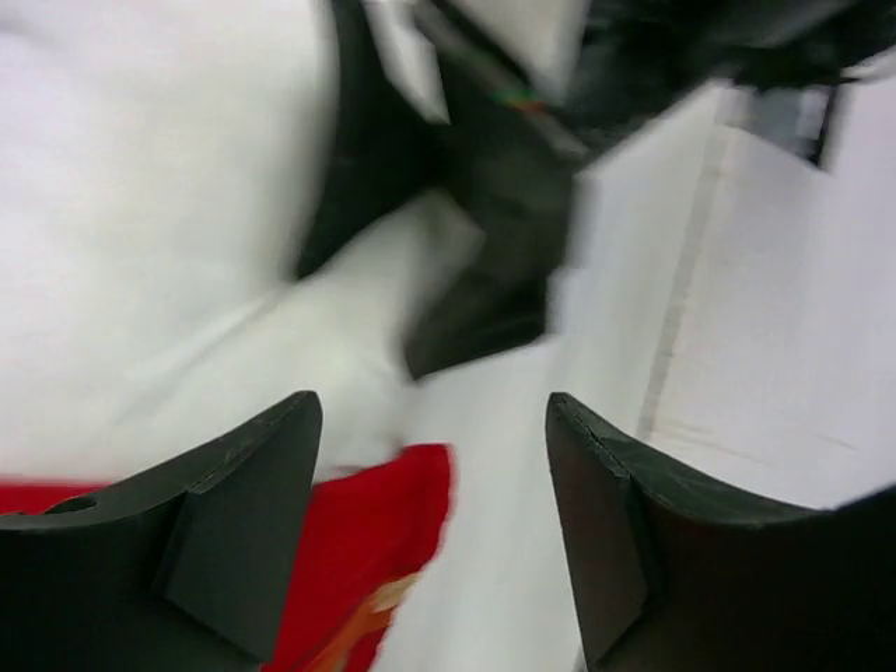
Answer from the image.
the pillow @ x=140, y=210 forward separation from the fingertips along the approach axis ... 20.0 cm
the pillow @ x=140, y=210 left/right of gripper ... left
